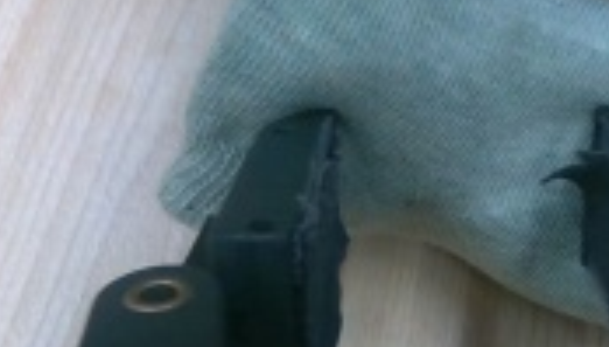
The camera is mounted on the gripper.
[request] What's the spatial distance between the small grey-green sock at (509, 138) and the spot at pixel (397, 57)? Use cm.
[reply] 1.7 cm.
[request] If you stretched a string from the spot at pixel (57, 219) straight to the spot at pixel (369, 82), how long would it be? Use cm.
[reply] 8.3 cm.
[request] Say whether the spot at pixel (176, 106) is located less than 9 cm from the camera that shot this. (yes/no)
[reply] No.
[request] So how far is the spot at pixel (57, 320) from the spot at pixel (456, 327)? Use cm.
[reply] 7.1 cm.
